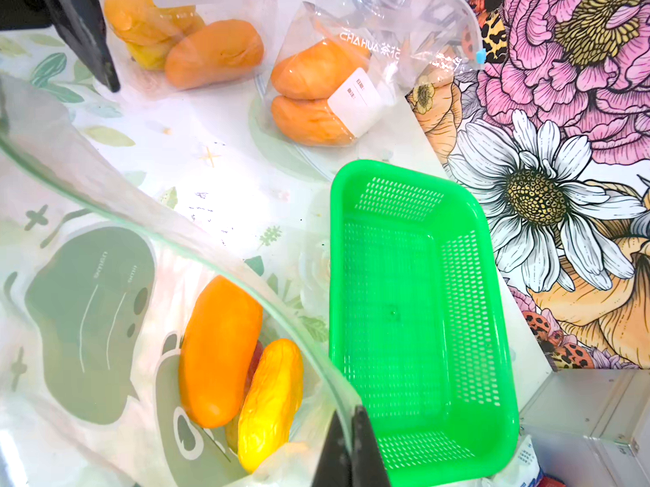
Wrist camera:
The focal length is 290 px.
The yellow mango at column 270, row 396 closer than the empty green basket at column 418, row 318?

yes

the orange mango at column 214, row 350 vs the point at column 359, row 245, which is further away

the point at column 359, row 245

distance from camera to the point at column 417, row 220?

50.3 cm

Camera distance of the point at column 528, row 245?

49.5 cm

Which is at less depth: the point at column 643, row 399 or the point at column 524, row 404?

the point at column 643, row 399

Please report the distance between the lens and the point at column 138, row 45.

40.2 cm

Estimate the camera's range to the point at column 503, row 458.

33.2 cm

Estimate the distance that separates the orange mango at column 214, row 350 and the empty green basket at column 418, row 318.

30.9 cm

